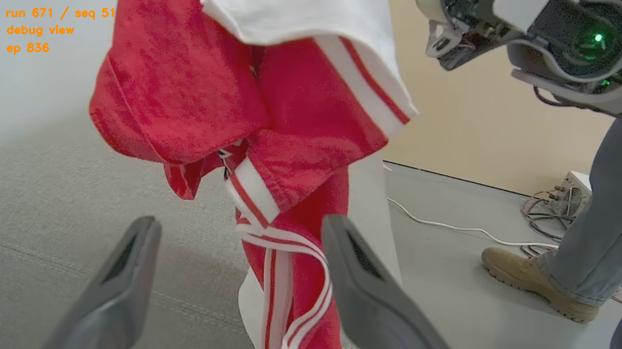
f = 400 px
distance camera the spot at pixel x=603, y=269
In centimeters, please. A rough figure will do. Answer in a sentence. The spot at pixel x=603, y=269 sits about 96 centimetres away.
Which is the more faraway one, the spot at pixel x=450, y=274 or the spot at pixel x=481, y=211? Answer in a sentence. I think the spot at pixel x=481, y=211.
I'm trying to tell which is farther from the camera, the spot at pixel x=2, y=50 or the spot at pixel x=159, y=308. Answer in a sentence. The spot at pixel x=2, y=50 sits farther back.
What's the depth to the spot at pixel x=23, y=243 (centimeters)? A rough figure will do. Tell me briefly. Estimated at 33 centimetres.
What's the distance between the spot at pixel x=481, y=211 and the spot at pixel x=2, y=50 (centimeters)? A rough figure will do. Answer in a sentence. They're about 154 centimetres apart.
